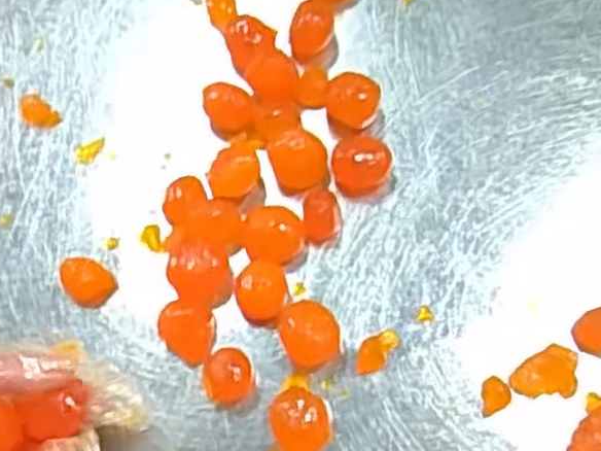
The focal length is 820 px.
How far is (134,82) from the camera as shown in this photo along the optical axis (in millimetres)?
474

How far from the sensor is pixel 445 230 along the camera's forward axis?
43.2 centimetres

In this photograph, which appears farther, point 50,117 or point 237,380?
point 50,117

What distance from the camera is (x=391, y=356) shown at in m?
0.404

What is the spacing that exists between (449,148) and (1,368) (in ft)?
0.830

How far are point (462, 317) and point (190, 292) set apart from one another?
13.7cm

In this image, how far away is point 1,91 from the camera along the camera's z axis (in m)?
0.479

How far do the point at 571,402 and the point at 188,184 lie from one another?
0.223m

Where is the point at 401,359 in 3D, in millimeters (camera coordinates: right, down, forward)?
(50, 67, 405)

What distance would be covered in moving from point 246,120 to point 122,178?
76 mm

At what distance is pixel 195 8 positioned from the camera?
491mm

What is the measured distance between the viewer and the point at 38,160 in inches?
18.08

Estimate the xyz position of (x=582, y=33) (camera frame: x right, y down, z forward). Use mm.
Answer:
(161, -109, 464)

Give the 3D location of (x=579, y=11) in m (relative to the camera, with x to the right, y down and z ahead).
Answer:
(0.160, -0.123, 0.468)

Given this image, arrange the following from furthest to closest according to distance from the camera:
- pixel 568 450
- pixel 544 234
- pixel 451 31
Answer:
pixel 451 31 → pixel 544 234 → pixel 568 450

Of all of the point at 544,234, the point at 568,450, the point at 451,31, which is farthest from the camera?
the point at 451,31

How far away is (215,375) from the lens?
0.400 metres

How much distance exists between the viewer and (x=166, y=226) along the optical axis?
438 mm

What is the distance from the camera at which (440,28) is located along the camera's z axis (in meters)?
0.473

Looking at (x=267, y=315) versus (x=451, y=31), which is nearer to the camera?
(x=267, y=315)

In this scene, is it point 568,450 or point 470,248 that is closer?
point 568,450

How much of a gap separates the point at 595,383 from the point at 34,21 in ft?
1.231

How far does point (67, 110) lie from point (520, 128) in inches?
10.06
